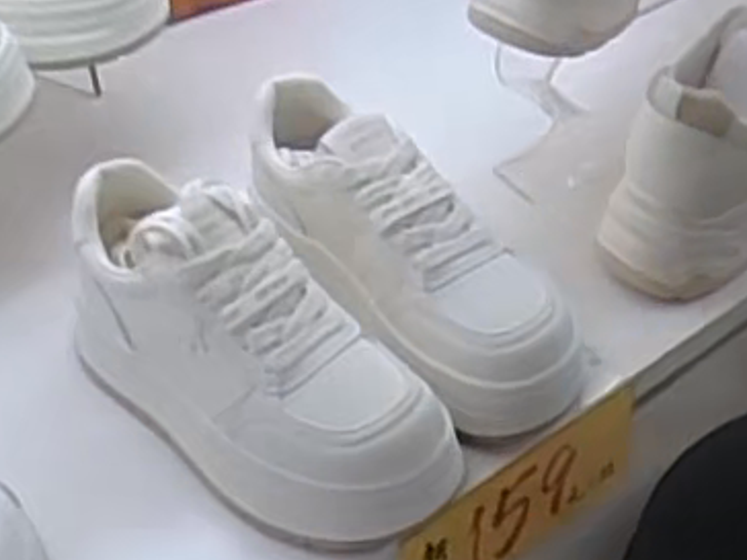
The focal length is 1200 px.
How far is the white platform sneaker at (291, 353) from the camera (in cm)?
57.2
